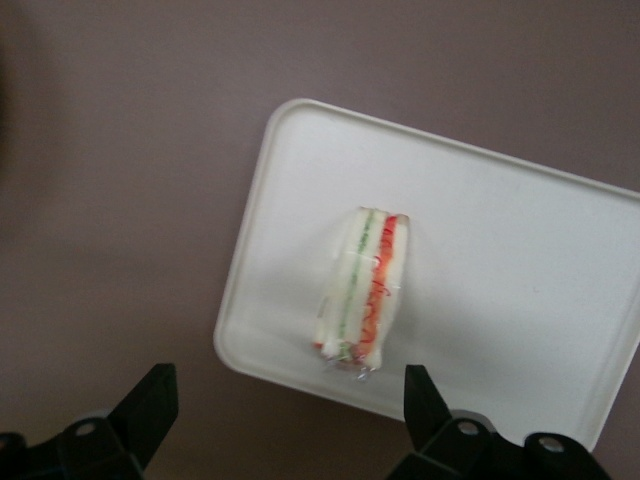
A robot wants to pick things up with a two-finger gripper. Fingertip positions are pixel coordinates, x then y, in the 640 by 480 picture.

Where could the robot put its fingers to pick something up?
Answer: [[312, 296], [406, 322]]

